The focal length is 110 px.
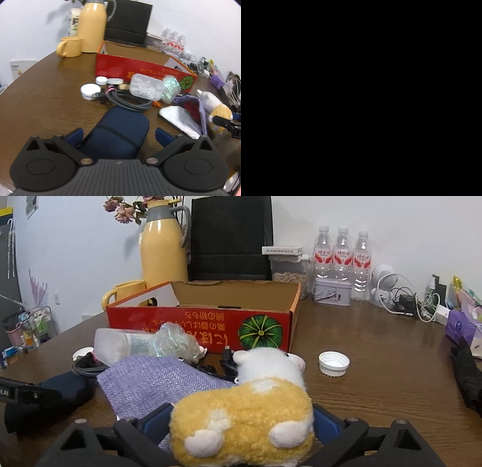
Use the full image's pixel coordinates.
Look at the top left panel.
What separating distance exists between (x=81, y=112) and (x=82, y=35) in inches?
15.82

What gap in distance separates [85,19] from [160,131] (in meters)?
0.510

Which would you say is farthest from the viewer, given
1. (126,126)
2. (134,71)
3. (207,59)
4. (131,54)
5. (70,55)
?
(207,59)

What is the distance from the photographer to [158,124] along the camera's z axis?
207 mm

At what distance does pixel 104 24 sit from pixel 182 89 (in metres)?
0.441

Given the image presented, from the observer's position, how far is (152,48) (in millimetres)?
593

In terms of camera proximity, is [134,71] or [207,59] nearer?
[134,71]

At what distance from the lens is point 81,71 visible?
0.324m

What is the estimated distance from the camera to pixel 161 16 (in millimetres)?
559

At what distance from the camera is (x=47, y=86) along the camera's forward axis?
0.237m

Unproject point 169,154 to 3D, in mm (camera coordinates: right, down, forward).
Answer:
(34, 36, 65)

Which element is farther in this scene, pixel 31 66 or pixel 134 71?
pixel 31 66

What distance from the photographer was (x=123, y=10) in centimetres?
47.8

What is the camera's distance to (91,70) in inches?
13.21

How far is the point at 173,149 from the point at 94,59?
1.381 ft

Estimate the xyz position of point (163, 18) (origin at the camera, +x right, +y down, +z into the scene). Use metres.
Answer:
(0.301, -0.554, 0.571)

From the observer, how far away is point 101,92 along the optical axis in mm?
226
